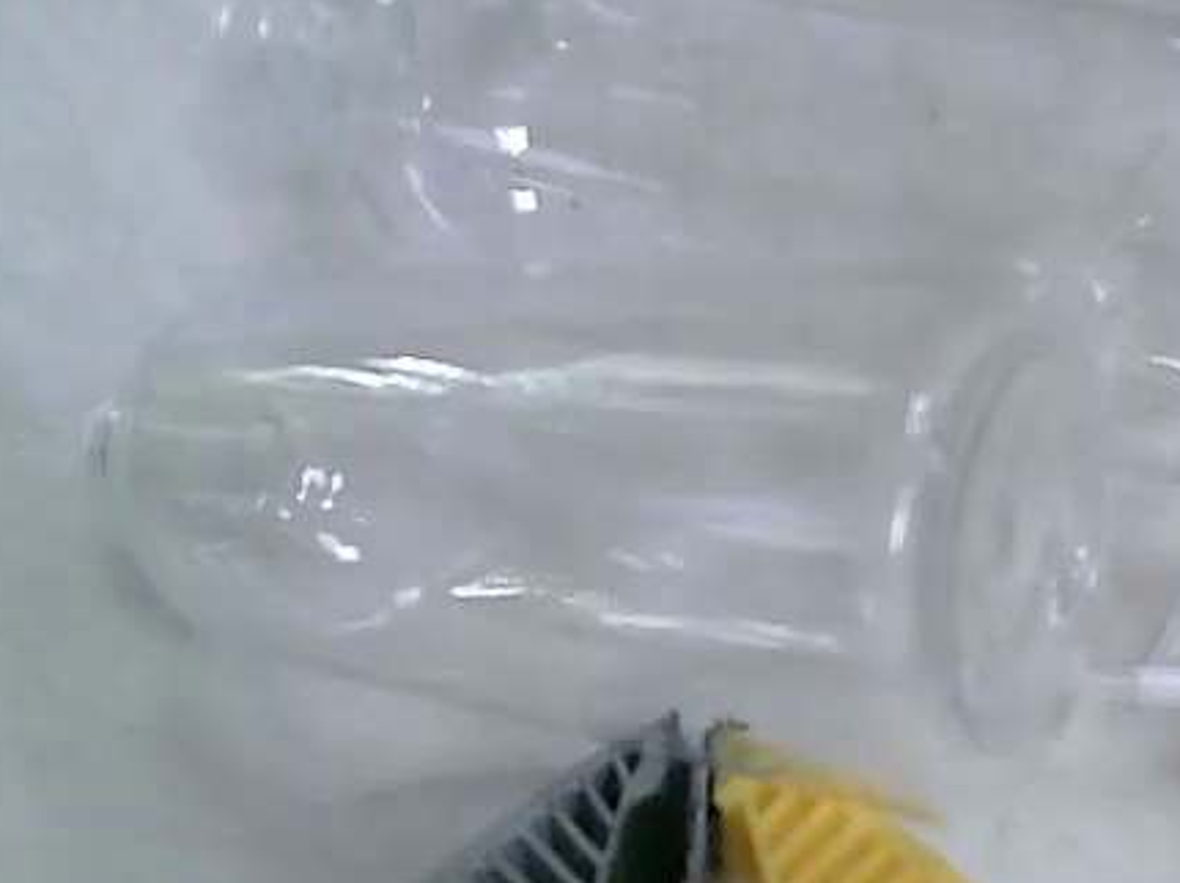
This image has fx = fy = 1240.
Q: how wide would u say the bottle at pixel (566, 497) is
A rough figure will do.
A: 59 millimeters
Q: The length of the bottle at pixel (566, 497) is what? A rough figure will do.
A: 132 millimeters
